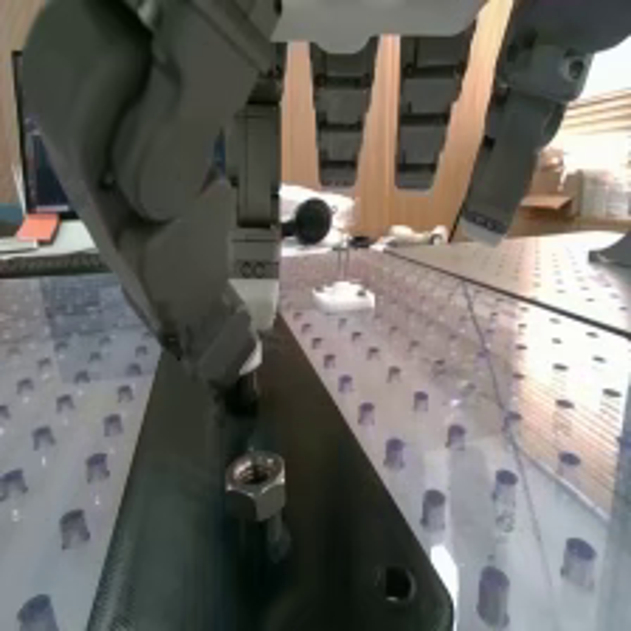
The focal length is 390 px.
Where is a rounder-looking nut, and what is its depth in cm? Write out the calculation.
Pixel: (260, 497)
Edge pixels: (226, 485), (283, 485)
Size in the image = 283 - 226 = 57 px
Actual size ≈ 1.2 cm
Distance = focal length * actual size / size in the image = 390 * 1.2 / 57 = 8.2 cm
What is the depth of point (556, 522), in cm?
10.2
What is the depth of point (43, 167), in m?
0.985
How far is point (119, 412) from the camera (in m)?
0.161
